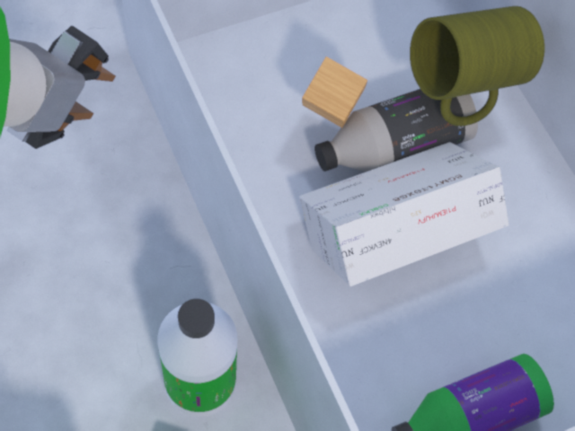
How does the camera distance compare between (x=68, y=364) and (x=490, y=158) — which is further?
(x=490, y=158)

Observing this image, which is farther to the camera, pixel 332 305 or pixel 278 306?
pixel 332 305

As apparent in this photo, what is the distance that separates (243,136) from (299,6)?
0.627 feet

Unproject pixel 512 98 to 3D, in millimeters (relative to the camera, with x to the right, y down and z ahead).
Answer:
(255, -133, 1133)

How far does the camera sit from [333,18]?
3.843 feet

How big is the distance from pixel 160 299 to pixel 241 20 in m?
0.355

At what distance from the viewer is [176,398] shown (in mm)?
917

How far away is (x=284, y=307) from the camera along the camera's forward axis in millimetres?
800

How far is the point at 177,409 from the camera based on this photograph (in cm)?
94.9

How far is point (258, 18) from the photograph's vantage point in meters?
1.165

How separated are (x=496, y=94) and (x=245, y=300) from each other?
1.113 feet

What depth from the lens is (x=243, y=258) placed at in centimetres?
89.8

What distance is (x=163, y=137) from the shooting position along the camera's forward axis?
108.7 centimetres

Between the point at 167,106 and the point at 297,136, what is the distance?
160 mm

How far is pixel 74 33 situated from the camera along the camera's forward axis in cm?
76.1

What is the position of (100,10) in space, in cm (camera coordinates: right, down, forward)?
(-21.7, -23.8, 116.1)

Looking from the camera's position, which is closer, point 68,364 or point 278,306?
point 278,306
